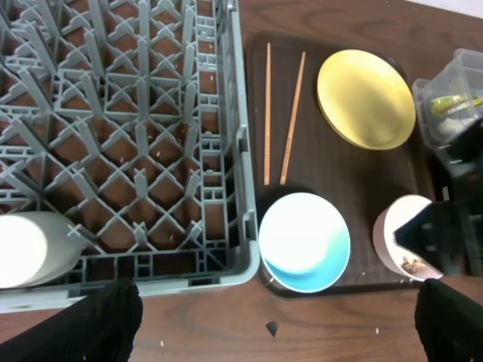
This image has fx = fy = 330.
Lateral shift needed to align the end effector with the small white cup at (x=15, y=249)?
Looks like 0.204 m to the left.
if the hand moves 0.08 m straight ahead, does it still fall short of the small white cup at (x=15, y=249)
yes
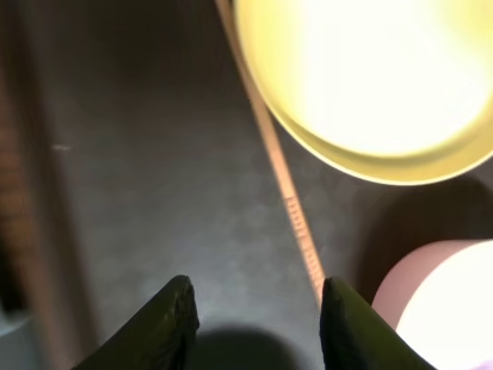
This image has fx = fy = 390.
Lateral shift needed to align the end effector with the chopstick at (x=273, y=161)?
Looks like 0.012 m to the right.
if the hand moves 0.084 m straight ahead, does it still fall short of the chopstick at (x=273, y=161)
yes
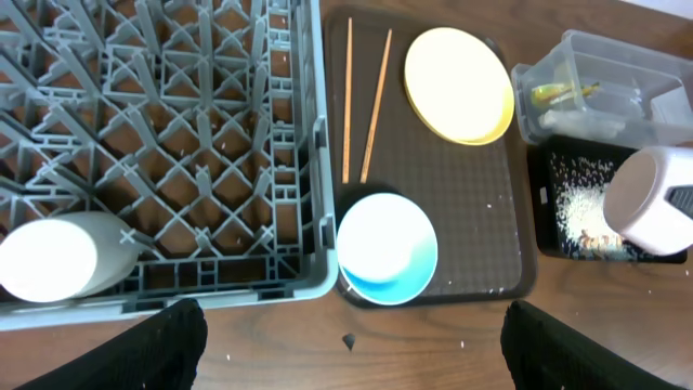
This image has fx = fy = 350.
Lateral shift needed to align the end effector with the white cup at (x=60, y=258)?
Looks like 0.199 m to the left.
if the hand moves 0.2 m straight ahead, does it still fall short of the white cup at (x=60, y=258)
no
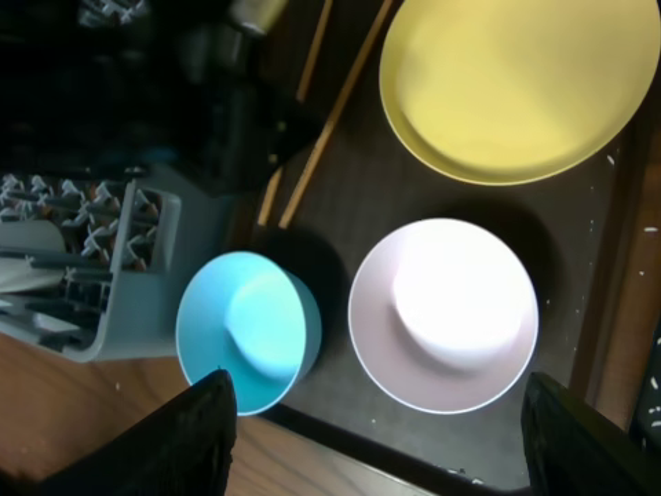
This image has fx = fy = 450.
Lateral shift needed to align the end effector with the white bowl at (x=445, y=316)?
Looks like 0.049 m to the right.
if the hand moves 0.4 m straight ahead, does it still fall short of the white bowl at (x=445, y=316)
no
